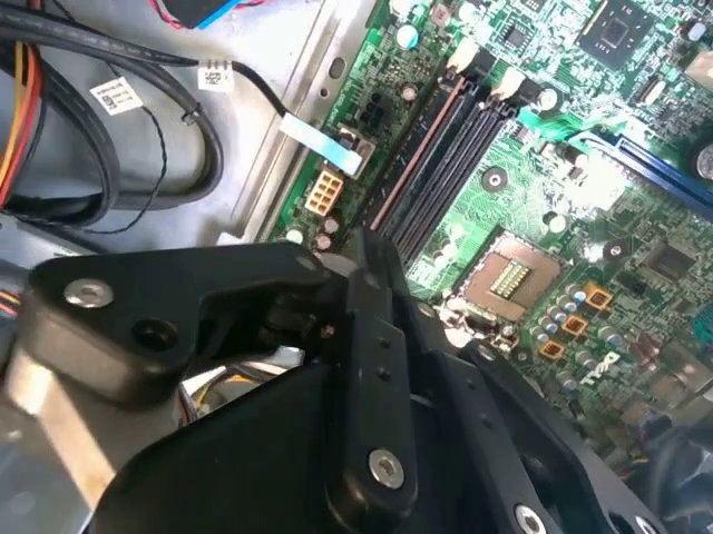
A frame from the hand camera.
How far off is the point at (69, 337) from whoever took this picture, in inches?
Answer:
It's about 2.4 in away.
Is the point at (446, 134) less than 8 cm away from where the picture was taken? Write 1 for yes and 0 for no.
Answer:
0
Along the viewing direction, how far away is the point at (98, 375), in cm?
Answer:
Roughly 6.3 cm from the viewpoint.
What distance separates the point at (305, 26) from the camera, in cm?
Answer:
I'd estimate 18.7 cm.
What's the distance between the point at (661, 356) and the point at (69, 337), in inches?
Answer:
Best guess: 11.1 in.
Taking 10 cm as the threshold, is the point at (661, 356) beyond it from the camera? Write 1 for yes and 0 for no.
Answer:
1
